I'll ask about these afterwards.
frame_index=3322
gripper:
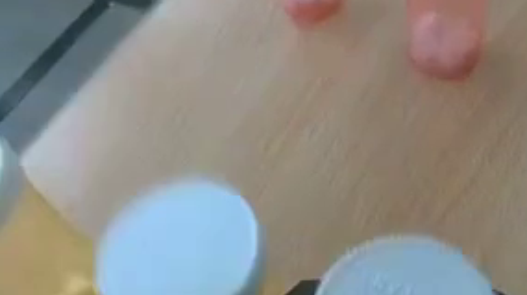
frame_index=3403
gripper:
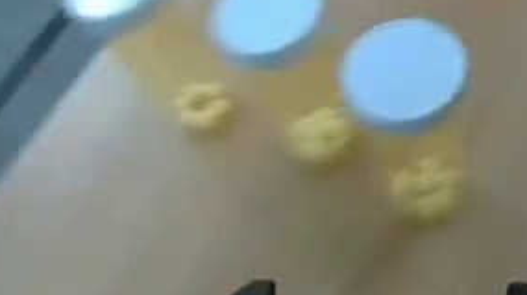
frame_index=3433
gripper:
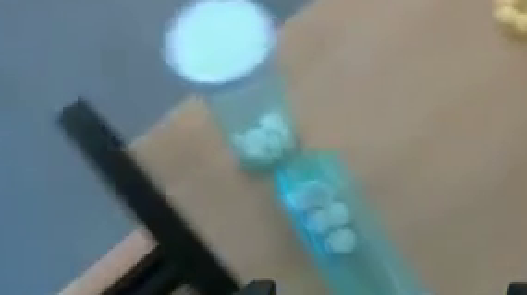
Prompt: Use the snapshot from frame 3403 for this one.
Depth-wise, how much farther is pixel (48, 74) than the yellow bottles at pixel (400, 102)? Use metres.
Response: 1.584 m.

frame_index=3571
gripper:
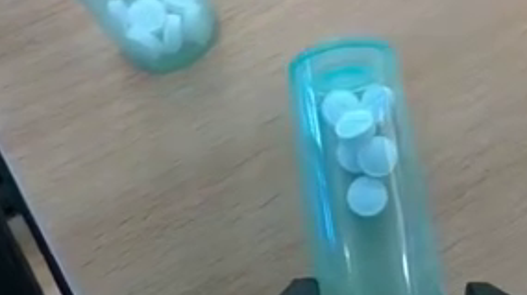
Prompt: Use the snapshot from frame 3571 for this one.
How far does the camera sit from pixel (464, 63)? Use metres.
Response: 0.127 m.

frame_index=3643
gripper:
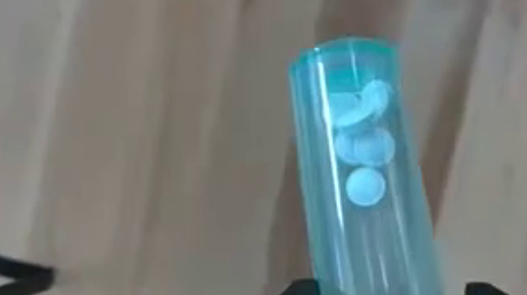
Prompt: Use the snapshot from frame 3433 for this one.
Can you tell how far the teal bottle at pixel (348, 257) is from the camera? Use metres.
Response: 0.176 m.

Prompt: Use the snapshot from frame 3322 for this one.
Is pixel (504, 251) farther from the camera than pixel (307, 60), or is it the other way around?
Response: Pixel (307, 60).

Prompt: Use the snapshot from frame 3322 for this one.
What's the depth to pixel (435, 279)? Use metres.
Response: 0.080 m.

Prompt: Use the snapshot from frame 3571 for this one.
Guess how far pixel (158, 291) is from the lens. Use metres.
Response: 0.122 m.

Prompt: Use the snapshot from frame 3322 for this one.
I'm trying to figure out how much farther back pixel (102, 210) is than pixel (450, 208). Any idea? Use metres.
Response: 0.027 m.

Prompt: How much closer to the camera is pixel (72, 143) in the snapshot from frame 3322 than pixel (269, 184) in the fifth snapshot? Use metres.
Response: 0.136 m.

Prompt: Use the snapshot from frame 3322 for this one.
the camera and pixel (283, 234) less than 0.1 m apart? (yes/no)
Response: No.

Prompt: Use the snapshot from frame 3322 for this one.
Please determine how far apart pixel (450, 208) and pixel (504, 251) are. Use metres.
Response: 0.018 m.

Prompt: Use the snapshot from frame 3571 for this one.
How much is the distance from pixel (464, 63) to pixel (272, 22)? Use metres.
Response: 0.043 m.

